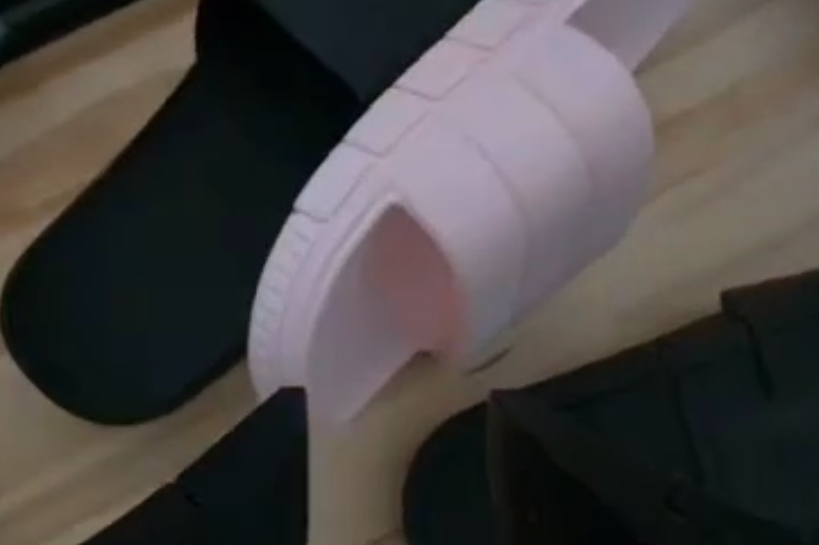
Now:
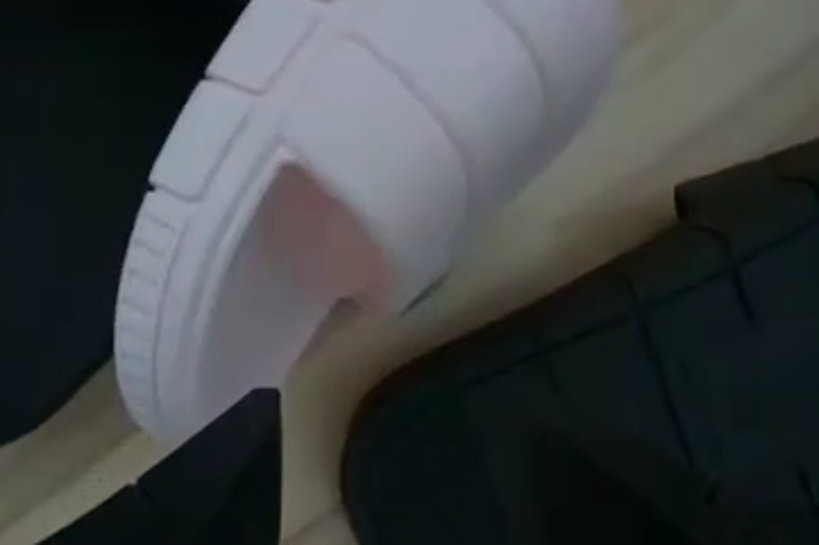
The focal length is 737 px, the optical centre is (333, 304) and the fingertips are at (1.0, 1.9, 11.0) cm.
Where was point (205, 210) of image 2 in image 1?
[331, 228]
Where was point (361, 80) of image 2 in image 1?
[454, 155]
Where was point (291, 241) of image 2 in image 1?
[391, 280]
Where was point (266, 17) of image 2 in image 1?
[390, 106]
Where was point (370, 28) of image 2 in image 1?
[465, 121]
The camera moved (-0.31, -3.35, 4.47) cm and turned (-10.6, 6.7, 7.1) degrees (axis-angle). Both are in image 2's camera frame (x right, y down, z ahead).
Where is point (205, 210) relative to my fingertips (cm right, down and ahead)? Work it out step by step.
In image 1: (331, 228)
Lens distortion: small
With the camera's turn undone = (331, 228) rotated by (10.6, -6.7, -7.1) degrees = (224, 91)
Parallax in y = 91 - 210 = -119 px
Pixels from centre = 91 - 304 = -213 px
Depth = (focal length × move down - pixels from centre × move ahead) / parallax = (737 × (-3.35) - (-213) × 4.47) / (-119) = (-2468.95 - (-952.11)) / (-119) = -1516.84 / (-119) = 12.7 cm
Right of the camera = (x - centre x) × depth / focal length = (205 - 333) × 12.7 / 737 = -2.2 cm
Down from the camera = (y - centre y) × depth / focal length = (210 - 304) × 12.7 / 737 = -1.6 cm
Offset = (right, down, depth) - fingertips = (-2.2, -1.6, 12.7) - (1.0, 1.9, 11.0) = (-3.2, -3.5, 1.7) cm
Is that point where the fingertips would close? no
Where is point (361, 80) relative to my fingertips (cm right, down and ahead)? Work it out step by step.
In image 1: (454, 155)
Lens distortion: small
With the camera's turn undone = (454, 155) rotated by (10.6, -6.7, -7.1) degrees = (342, -1)
Parallax in y = -1 - 80 = -81 px
Pixels from centre = -1 - 304 = -305 px
Depth = (focal length × move down - pixels from centre × move ahead) / parallax = (737 × (-3.35) - (-305) × 4.47) / (-81) = (-2468.95 - (-1363.35)) / (-81) = -1105.6 / (-81) = 13.6 cm
Right of the camera = (x - centre x) × depth / focal length = (361 - 333) × 13.6 / 737 = 0.5 cm
Down from the camera = (y - centre y) × depth / focal length = (80 - 304) × 13.6 / 737 = -4.1 cm
Offset = (right, down, depth) - fingertips = (0.5, -4.1, 13.6) - (1.0, 1.9, 11.0) = (-0.5, -6.0, 2.6) cm
Is that point where the fingertips would close? no
